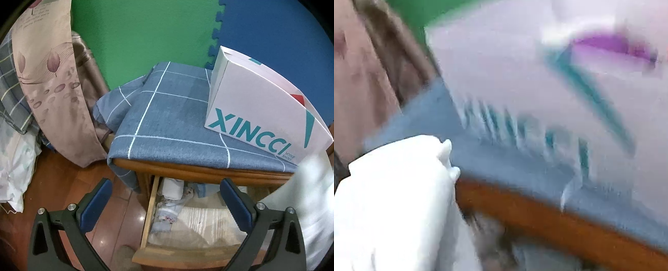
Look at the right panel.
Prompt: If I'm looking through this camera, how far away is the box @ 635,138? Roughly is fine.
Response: about 8 in

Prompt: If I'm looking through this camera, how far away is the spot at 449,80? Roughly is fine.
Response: about 13 in

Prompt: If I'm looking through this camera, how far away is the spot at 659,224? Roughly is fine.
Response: about 8 in

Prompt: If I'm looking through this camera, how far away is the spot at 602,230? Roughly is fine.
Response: about 9 in

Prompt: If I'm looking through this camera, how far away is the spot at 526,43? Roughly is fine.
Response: about 8 in

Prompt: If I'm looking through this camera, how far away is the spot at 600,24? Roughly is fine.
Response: about 15 in

